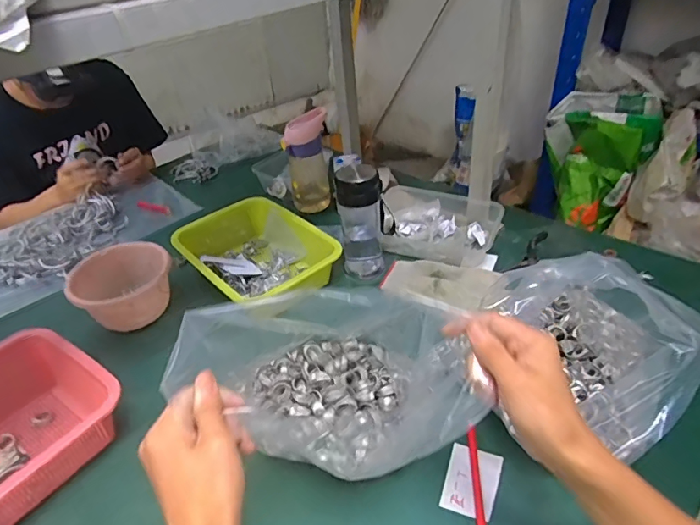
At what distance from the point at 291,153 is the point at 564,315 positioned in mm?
576

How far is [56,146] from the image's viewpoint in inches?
45.63

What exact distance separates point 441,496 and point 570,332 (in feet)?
0.778

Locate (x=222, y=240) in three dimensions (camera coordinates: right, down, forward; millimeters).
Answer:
(-237, -40, 876)

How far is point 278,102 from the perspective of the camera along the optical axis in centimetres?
256.7

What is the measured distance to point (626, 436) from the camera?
46.7 centimetres

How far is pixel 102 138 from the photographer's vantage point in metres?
1.214

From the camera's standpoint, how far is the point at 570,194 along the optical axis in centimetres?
172.1

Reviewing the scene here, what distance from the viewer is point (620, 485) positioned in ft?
1.025

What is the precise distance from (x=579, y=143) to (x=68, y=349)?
1.679 metres

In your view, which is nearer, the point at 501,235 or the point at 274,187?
the point at 501,235

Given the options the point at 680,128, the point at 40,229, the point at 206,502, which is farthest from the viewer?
the point at 680,128

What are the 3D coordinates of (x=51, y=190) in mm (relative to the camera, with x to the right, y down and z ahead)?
(-670, -162, 1059)

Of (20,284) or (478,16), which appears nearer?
(478,16)

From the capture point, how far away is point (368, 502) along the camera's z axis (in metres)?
0.465

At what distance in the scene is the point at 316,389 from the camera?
1.783 feet

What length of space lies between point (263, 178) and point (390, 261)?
389mm

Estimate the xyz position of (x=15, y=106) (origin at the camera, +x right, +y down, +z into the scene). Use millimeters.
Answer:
(-771, -360, 1090)

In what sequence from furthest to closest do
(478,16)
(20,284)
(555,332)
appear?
(20,284)
(478,16)
(555,332)

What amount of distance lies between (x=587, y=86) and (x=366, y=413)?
178.2 cm

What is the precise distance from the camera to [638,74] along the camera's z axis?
172.5cm

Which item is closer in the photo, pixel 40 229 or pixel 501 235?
pixel 501 235

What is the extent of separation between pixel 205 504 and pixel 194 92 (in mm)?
2188
